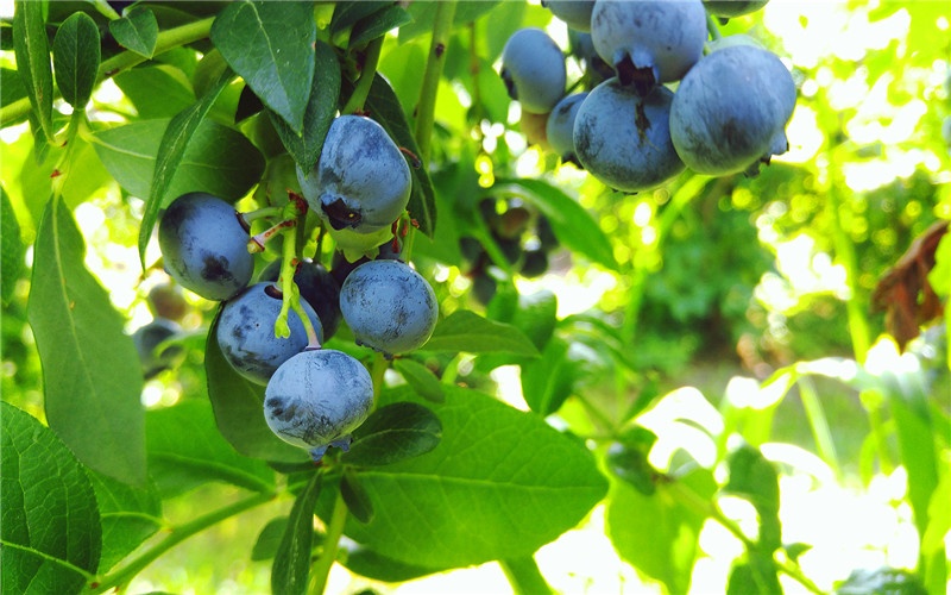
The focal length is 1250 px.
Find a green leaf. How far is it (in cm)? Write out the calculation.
Pixel: (84, 354)
Endpoints: (46, 204), (120, 480)
Size in pixels = √((120 − 46)² + (480 − 204)²) = 286 px
Real size ≈ 3.9 cm
Depth = focal length × real size ÷ size in pixels = 1250 × 3.9 ÷ 286 = 17.0 cm
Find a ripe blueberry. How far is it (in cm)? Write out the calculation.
Pixel: (358, 177)
Endpoints: (353, 116), (361, 232)
Size in pixels = √((361 − 353)² + (232 − 116)²) = 116 px
Real size ≈ 1.4 cm
Depth = focal length × real size ÷ size in pixels = 1250 × 1.4 ÷ 116 = 15.1 cm
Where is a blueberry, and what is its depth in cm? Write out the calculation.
Pixel: (732, 111)
Endpoints: (690, 167), (775, 55)
Size in pixels = √((775 − 690)² + (167 − 55)²) = 141 px
Real size ≈ 1.7 cm
Depth = focal length × real size ÷ size in pixels = 1250 × 1.7 ÷ 141 = 15.1 cm
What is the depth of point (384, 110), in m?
0.168
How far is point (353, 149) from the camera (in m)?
0.148
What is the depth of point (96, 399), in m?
0.172
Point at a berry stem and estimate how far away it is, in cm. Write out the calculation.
Pixel: (364, 79)
Endpoints: (350, 113), (380, 37)
Size in pixels = √((380 − 350)² + (113 − 37)²) = 82 px
Real size ≈ 1.1 cm
Depth = focal length × real size ÷ size in pixels = 1250 × 1.1 ÷ 82 = 16.8 cm
